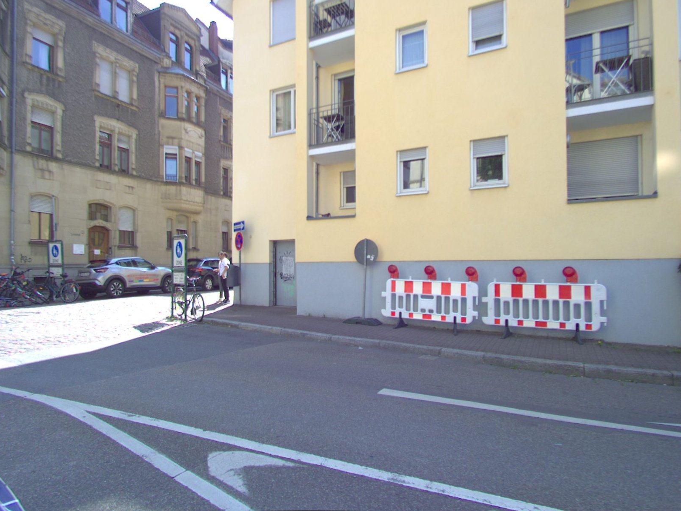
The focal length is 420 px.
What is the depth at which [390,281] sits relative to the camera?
32.0ft

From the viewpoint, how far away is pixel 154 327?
9.49 metres

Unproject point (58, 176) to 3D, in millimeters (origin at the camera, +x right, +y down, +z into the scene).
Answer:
(-11765, -3179, 16950)

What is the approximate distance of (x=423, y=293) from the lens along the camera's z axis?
917cm

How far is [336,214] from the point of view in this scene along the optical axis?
11913 mm

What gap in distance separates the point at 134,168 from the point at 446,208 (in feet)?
56.3

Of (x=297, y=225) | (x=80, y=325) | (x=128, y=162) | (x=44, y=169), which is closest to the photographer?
(x=80, y=325)

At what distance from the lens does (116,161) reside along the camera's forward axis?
1960 cm

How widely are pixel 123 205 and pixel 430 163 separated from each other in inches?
636

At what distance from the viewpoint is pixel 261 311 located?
11856 millimetres

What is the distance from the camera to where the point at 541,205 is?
852 centimetres

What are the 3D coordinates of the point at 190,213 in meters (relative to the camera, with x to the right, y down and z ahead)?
(-8.48, -2.32, 23.53)

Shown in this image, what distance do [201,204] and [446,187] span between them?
58.4 feet

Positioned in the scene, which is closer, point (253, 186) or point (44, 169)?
point (253, 186)

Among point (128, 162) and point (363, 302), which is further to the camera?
point (128, 162)

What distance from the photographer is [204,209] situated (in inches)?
990

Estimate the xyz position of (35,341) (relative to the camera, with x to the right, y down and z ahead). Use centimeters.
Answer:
(-556, 152, 739)

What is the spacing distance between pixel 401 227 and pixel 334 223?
170 cm

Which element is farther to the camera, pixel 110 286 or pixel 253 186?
pixel 110 286

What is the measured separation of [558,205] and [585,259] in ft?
3.59

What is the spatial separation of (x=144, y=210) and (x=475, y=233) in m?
17.6

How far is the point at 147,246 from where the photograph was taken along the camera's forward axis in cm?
2115

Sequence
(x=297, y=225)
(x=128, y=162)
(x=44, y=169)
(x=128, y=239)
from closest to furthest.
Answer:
(x=297, y=225)
(x=44, y=169)
(x=128, y=162)
(x=128, y=239)
